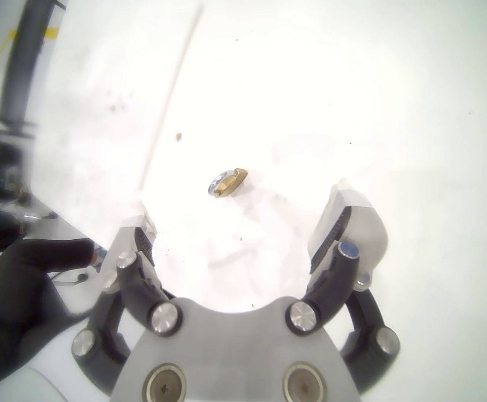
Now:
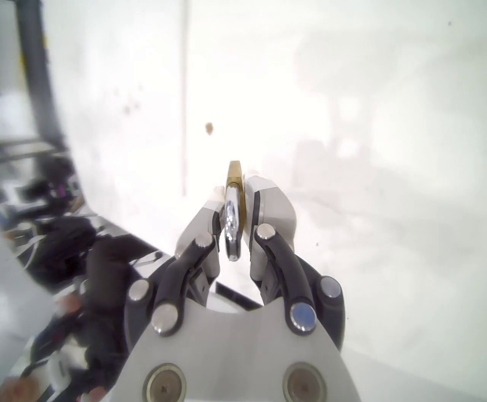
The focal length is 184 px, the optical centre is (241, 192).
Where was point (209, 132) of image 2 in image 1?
[177, 140]
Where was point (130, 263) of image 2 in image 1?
[49, 275]
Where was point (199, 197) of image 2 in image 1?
[154, 192]
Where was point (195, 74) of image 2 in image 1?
[178, 98]
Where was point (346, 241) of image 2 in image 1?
[262, 237]
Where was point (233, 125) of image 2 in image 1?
[196, 139]
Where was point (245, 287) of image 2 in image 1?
[175, 285]
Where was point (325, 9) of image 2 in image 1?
[265, 83]
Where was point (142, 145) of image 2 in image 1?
[116, 139]
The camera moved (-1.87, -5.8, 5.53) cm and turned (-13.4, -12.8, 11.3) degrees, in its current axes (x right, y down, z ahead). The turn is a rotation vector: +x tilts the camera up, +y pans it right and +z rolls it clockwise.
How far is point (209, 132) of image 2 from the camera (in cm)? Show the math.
Same point in image 1: (177, 140)
Lens distortion: small
With the camera's turn undone = (177, 140) rotated by (13.4, 12.8, -11.3) degrees = (203, 105)
Shift in y = 105 - 132 = -27 px
Pixels from centre = 105 - 192 = -87 px
Depth = (focal length × move down - pixels from centre × move ahead) / shift = (184 × (-5.8) - (-87) × 5.53) / (-27) = (-1067.2 - (-481.11)) / (-27) = -586.09 / (-27) = 21.7 cm
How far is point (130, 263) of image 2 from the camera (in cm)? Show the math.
Same point in image 1: (49, 275)
Lens distortion: too large to triangulate
Depth by eye ≈ 89.1 cm
